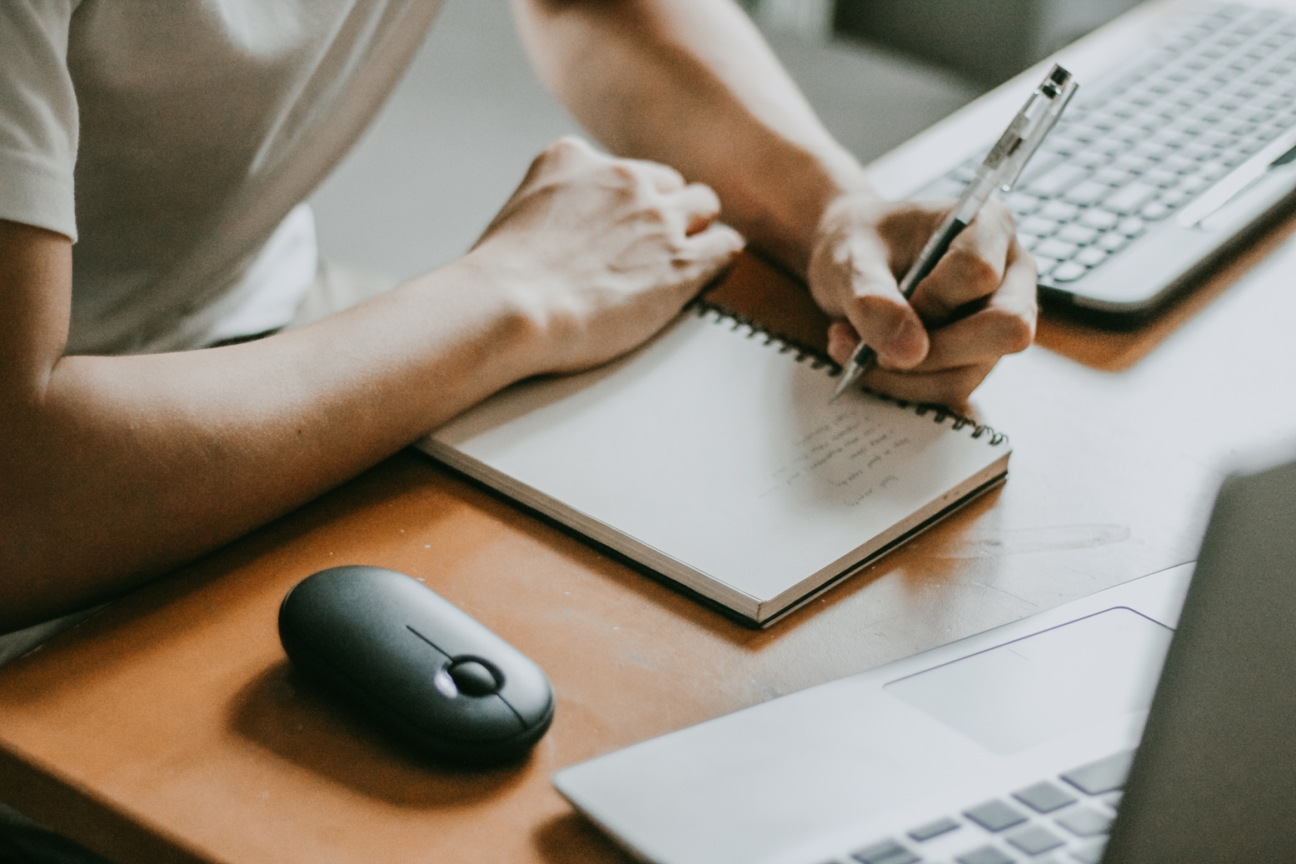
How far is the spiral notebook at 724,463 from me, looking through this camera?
Roughly 593 millimetres from the viewpoint.
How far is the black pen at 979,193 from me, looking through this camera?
Roughly 641 millimetres from the viewpoint.
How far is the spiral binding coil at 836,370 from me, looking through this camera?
Roughly 645 millimetres from the viewpoint.
